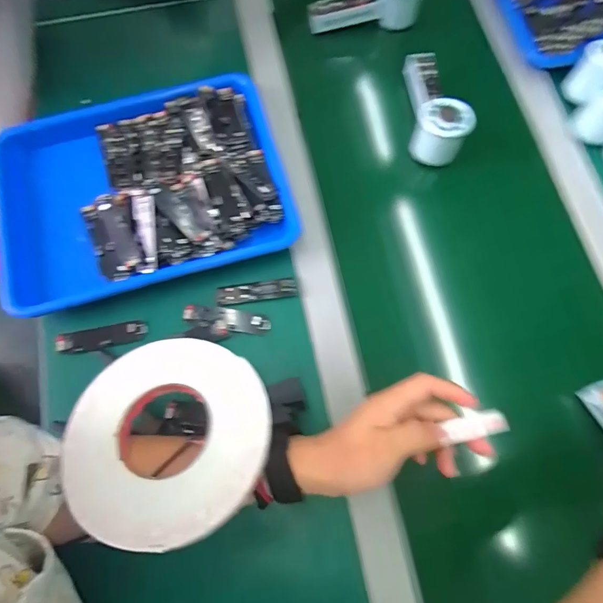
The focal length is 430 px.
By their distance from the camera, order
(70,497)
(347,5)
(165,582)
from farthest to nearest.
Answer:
(347,5)
(165,582)
(70,497)

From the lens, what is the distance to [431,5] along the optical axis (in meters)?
0.586

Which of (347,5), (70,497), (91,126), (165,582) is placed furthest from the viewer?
(347,5)

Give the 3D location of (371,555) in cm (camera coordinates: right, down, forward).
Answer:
(7.3, 27.0, 45.9)

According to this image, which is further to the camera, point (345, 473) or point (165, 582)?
point (165, 582)

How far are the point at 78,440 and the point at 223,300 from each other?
19.9 centimetres

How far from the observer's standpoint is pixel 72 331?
0.468m

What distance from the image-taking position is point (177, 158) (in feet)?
1.635

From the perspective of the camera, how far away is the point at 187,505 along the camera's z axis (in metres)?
0.322

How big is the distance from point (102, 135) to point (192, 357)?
33.0 centimetres

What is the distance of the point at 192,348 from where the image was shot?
39.6 cm

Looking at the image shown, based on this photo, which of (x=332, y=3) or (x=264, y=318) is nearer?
(x=264, y=318)

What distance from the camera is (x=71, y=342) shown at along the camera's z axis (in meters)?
0.464

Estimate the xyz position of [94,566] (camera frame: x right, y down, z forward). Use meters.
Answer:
(-0.217, 0.277, 0.446)

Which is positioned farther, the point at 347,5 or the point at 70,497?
the point at 347,5

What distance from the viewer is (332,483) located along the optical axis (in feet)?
1.120

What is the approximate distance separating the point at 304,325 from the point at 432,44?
464 millimetres

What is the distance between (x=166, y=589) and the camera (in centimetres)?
44.7

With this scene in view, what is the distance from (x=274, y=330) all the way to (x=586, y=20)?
62.3 centimetres

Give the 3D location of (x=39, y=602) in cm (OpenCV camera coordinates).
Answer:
(-18.9, 21.6, 30.7)

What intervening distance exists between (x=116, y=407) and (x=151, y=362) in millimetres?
47

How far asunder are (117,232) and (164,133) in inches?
5.69

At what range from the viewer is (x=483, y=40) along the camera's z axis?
1.948ft
